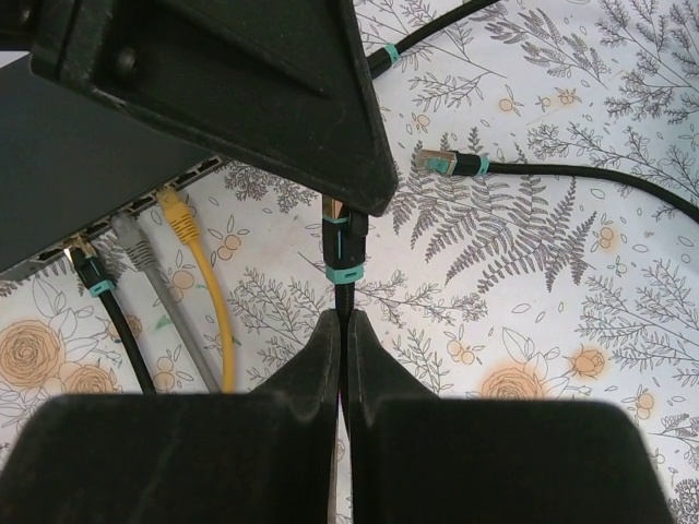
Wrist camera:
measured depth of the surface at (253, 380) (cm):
25.5
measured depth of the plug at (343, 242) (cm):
13.2
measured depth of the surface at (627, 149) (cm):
28.0
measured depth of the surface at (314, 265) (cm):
26.2
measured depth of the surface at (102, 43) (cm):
7.6
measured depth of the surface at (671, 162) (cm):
28.2
